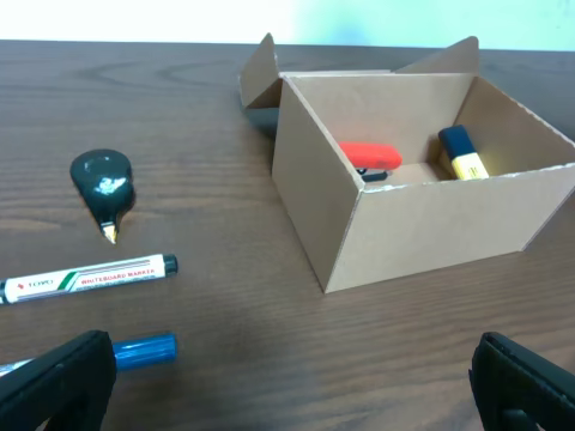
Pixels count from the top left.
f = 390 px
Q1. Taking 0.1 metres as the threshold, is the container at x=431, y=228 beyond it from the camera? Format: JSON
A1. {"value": true}

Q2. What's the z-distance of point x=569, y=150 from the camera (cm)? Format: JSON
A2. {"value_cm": 27.9}

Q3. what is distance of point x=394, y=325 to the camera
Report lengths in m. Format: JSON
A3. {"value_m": 0.266}

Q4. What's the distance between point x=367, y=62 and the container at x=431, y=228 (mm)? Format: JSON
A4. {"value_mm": 413}

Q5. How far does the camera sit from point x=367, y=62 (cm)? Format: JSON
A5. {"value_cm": 59.2}

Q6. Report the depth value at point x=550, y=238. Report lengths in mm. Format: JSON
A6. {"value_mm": 353}

